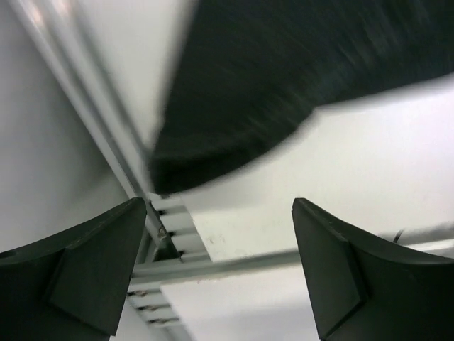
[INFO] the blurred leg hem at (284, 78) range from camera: 158 mm
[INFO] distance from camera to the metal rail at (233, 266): 267 mm
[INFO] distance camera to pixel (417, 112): 178 mm
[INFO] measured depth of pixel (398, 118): 181 mm
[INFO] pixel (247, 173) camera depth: 209 mm
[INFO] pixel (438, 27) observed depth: 144 mm
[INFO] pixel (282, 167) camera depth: 205 mm
